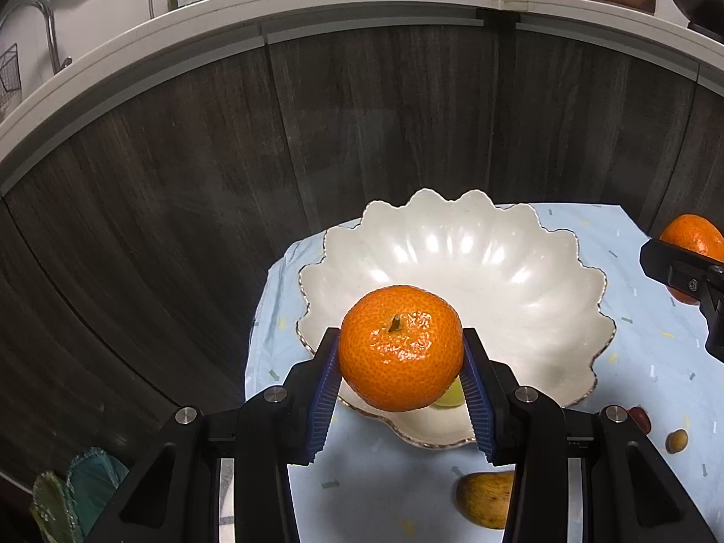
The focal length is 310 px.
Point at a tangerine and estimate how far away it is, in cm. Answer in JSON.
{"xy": [402, 336], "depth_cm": 9.4}
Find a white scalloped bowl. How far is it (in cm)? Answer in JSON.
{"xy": [515, 280], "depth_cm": 33.4}
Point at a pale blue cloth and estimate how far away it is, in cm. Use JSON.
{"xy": [373, 506], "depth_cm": 18.2}
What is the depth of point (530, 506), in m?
0.040
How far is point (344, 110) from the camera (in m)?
0.396
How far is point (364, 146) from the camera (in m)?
0.452
